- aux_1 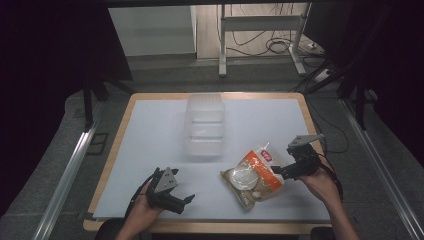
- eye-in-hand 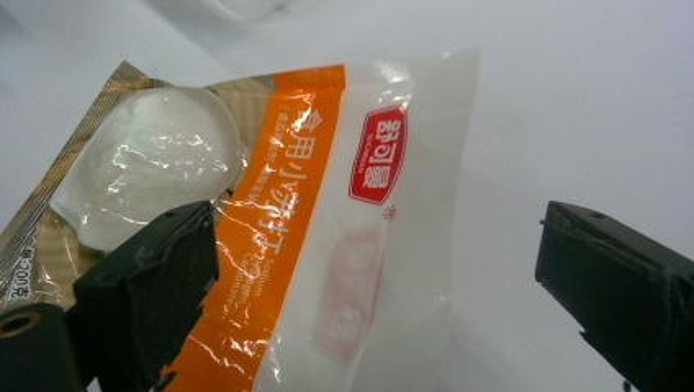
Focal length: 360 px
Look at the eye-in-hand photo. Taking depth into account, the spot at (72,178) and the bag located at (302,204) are ten centimetres apart.
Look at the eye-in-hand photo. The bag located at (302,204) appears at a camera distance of eighteen centimetres.
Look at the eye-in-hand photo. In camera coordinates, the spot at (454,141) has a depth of twenty centimetres.
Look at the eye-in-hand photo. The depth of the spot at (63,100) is twenty-two centimetres.
